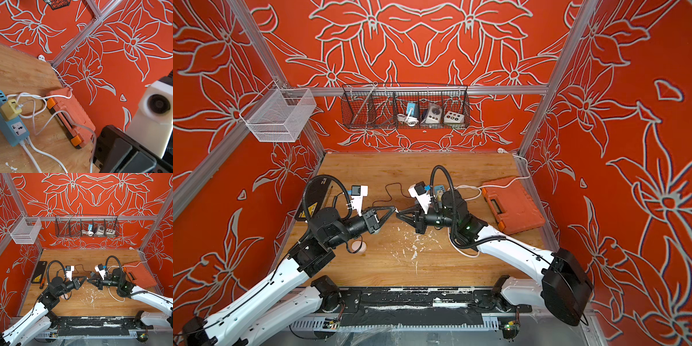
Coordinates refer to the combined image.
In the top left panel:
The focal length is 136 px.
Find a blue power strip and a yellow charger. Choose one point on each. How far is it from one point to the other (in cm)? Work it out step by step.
Blue power strip: pixel (6, 122), depth ≈ 36.9 cm
Yellow charger: pixel (9, 110), depth ≈ 35.5 cm
Offset in the image plane ≈ 3.7 cm
Depth offset = 36.9 − 35.5 = 1.4 cm
Distance = √(offset in the image plane² + depth offset²) = √(3.7² + 1.4²) = 4.0 cm
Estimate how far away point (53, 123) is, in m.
0.573
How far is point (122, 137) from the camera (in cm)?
16.6
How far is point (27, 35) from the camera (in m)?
0.665
